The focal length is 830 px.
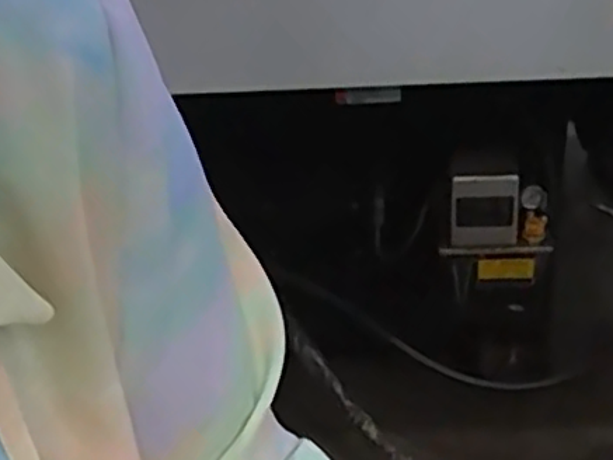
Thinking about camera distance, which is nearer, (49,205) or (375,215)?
(49,205)

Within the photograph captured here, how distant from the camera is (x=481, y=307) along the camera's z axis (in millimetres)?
1611

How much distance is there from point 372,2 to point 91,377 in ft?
3.325

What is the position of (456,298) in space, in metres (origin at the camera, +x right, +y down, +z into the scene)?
(0.291, 0.132, 1.604)

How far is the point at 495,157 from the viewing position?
57.56 inches

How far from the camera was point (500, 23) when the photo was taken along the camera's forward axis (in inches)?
45.29

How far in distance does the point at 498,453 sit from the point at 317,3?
908mm

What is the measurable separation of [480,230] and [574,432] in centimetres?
44.0

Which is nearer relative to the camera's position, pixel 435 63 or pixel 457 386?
pixel 435 63

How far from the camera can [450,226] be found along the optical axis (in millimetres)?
1539

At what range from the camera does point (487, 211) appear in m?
1.496

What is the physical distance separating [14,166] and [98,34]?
0.044 metres

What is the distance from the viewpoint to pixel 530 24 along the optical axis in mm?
1150

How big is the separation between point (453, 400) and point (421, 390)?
64 millimetres

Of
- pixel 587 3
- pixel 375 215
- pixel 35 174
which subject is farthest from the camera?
pixel 375 215

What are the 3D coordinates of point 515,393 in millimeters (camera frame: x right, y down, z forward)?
(408, 319, 1608)

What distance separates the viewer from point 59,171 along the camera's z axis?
0.197 metres

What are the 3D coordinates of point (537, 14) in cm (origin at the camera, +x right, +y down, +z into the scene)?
(31.9, -29.7, 113.7)

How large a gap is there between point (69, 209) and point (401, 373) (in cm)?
145.7

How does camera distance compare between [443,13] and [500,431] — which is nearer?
[443,13]

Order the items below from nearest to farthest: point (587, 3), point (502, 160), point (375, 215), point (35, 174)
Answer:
1. point (35, 174)
2. point (587, 3)
3. point (502, 160)
4. point (375, 215)

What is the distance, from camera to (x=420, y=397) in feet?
5.212

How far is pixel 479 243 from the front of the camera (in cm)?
152.0
